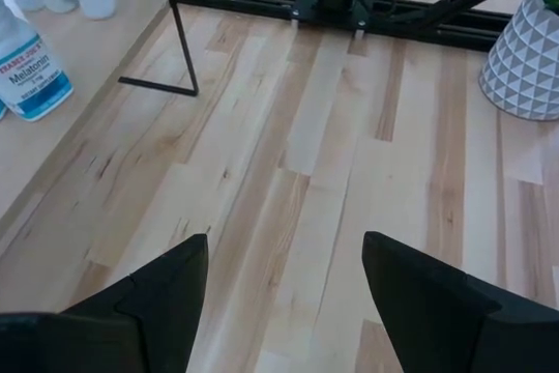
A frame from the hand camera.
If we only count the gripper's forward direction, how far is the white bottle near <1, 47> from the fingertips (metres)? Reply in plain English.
Roughly 0.155 m.
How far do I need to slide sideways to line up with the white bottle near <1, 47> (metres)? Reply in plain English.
0.188 m left, approximately.
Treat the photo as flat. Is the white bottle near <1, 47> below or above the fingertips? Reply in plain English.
The white bottle near <1, 47> appears above the fingertips in the photo.
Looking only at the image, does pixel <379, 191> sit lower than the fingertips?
No.
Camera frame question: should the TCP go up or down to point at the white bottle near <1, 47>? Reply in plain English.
Direction: up.
